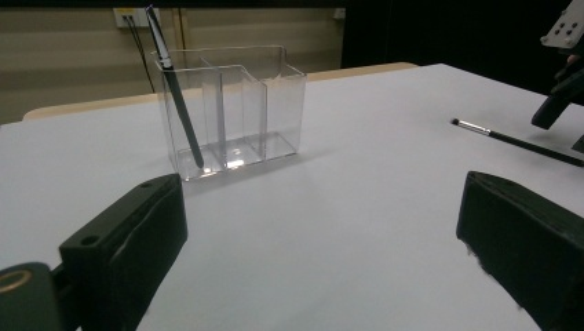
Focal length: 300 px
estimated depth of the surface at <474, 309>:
187 millimeters.
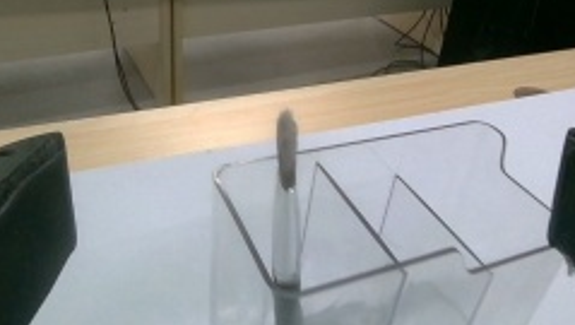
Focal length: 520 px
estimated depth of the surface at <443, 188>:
241 millimeters.
